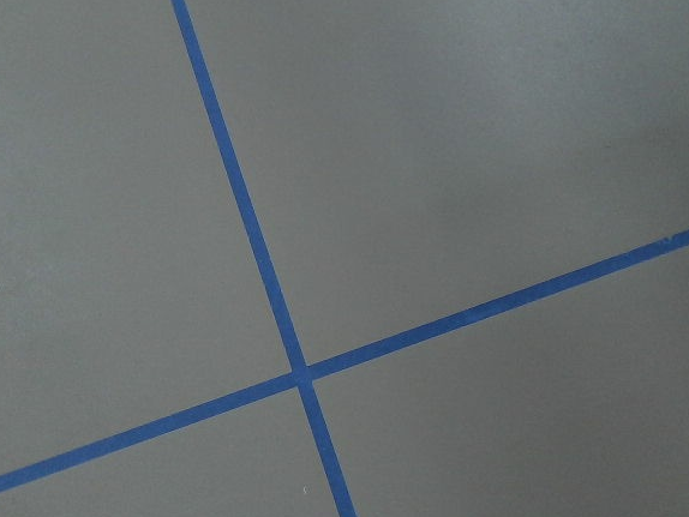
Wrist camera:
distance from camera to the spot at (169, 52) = 16.8 inches
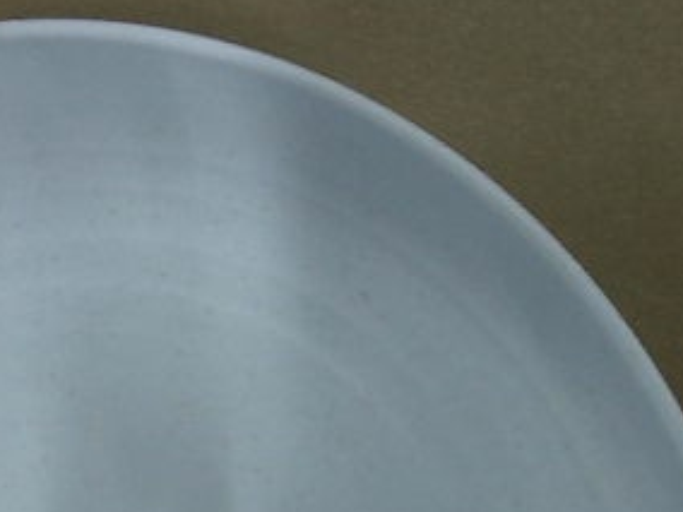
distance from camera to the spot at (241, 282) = 7.5 inches
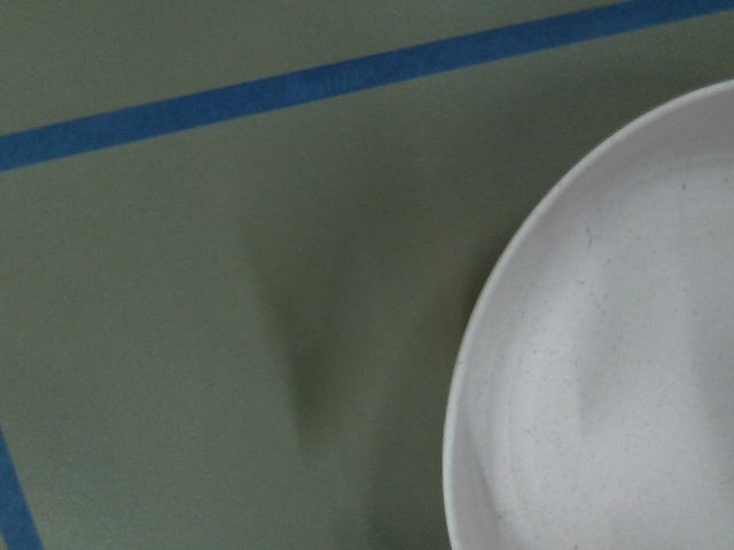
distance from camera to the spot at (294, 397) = 6.9 inches
